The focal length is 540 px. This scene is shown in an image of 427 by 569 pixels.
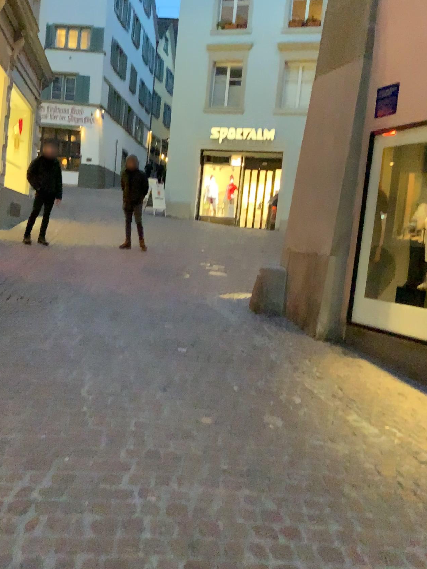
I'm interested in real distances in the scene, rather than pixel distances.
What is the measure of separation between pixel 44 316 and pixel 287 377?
221 centimetres

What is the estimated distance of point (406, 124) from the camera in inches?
181

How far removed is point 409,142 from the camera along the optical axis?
4.65 meters

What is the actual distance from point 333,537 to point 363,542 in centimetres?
13

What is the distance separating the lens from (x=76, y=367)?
11.8ft

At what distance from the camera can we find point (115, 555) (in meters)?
1.83

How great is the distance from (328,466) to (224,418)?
67 cm

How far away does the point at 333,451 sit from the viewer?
2.98 meters

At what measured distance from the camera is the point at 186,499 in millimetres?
2238

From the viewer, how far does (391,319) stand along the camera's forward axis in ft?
15.3

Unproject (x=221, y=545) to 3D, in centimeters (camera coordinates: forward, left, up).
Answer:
(200, -3, -97)

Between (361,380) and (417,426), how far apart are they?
31.5 inches

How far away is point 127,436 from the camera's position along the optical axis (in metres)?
2.73

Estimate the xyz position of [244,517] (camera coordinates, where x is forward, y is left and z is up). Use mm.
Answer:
(2202, -126, -953)

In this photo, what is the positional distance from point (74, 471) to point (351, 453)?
5.01 feet

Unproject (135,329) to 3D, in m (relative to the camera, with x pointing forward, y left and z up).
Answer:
(4.74, 0.69, -0.40)

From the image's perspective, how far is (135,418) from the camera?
2.96 m
